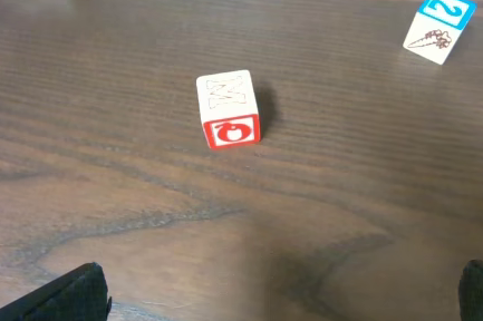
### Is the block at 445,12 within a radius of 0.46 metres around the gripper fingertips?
yep

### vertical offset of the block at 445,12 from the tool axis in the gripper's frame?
up by 0.061 metres

